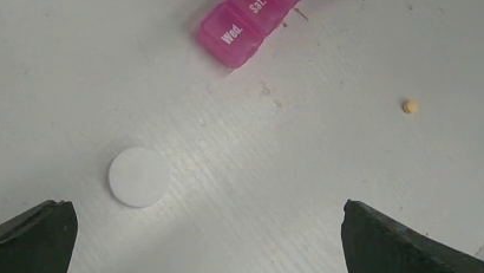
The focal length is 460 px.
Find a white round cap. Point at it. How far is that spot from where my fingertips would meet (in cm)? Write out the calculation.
Where the fingertips would meet: at (204, 211), depth ≈ 14.9 cm
White round cap: at (139, 173), depth ≈ 30.3 cm
Ahead = object depth − fingertip depth = 30.3 − 14.9 = 15.4 cm
Right of the fingertips ≈ -4.2 cm
Down from the fingertips ≈ -0.6 cm
Distance = √(ahead² + right² + down²) = √(15.4² + (-4.2)² + (-0.6)²) = 16.0 cm
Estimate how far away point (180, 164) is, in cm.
31.0
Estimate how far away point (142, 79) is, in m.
0.312
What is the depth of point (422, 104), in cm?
36.2
